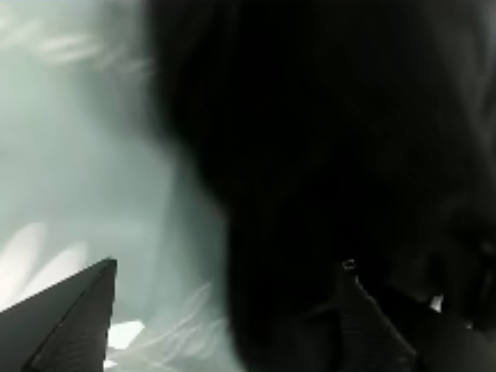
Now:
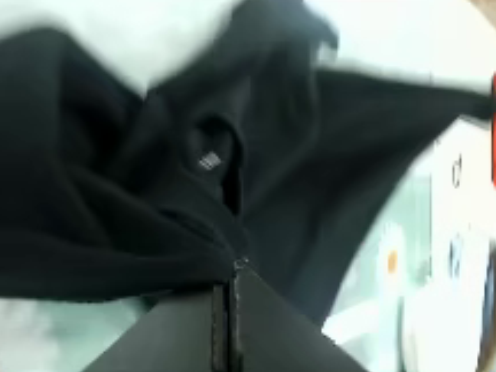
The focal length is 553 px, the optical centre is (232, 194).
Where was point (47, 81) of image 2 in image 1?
out of view
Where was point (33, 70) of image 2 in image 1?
out of view
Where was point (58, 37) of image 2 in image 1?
out of view
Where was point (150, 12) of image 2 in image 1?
out of view
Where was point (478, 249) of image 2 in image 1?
out of view
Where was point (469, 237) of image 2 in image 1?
out of view
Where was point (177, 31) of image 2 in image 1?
out of view
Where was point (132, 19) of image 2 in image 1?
out of view
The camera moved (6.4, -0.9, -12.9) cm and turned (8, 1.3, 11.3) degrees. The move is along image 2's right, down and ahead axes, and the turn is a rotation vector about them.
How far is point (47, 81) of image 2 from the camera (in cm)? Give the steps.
In image 1: out of view, so can't triangulate
Estimated depth ~ 31.8 cm
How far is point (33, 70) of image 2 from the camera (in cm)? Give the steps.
In image 1: out of view, so can't triangulate
Estimated depth ~ 31.3 cm
